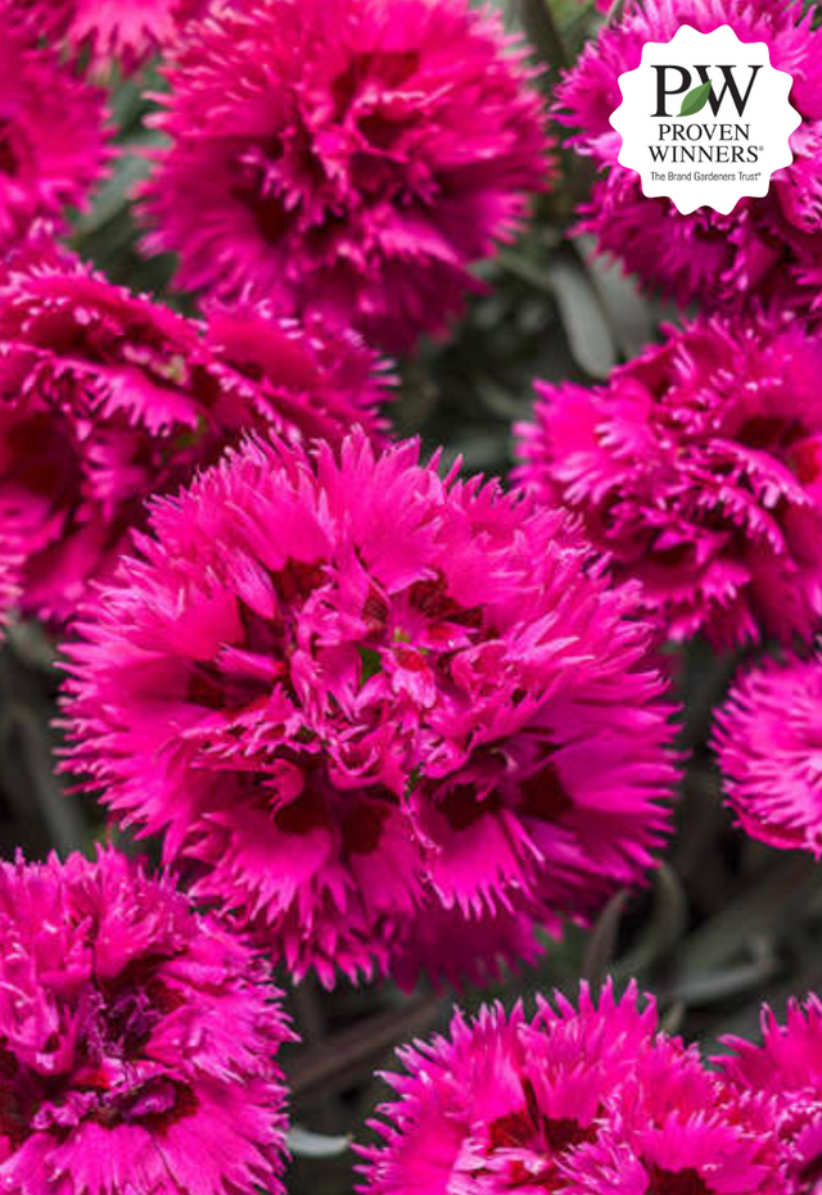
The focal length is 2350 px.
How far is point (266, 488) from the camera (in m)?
0.153
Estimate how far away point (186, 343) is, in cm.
16.7
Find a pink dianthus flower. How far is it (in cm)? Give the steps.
Location: (375, 711)
Opposite edges: (103, 593), (663, 829)
Apparent span = sqrt((663 - 103)^2 + (829 - 593)^2) = 608 px
Real span ≈ 4.0 cm
Depth = focal length * real span / apparent span = 2350 * 4.0 / 608 = 15.5 cm
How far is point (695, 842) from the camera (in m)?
0.214
